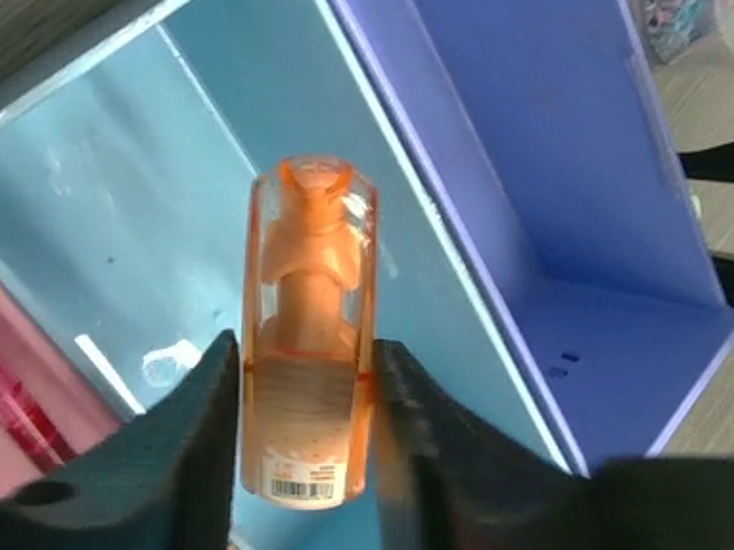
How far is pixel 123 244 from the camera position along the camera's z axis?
0.617 feet

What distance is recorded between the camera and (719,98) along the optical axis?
1.089 ft

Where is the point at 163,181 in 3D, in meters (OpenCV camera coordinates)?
(-0.052, -0.024, 0.191)

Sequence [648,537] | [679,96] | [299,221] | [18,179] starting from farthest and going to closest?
[679,96] → [18,179] → [299,221] → [648,537]

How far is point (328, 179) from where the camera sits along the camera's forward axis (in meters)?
0.123

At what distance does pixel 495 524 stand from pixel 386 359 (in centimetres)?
8.1

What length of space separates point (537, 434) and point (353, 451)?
0.076 meters

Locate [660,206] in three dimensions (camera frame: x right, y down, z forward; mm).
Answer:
(83, -20, 217)

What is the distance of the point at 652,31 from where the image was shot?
25.1 cm

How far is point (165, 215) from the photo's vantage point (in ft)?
0.634

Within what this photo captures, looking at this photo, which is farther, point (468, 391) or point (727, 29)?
point (727, 29)

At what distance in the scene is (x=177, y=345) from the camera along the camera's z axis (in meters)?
0.201

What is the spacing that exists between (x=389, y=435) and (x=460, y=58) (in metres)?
0.165

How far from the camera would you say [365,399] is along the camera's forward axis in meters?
0.131

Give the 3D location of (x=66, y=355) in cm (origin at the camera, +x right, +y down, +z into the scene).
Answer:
(-4.8, 1.3, 11.8)

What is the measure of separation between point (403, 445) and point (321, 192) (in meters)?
0.047

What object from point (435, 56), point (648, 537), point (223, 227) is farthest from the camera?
point (435, 56)

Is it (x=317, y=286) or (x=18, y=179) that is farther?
(x=18, y=179)

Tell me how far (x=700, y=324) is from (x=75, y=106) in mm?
188

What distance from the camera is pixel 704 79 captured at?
32.3cm

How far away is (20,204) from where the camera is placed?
0.565ft

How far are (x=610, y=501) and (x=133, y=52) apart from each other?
17.3cm

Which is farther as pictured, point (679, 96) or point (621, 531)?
point (679, 96)
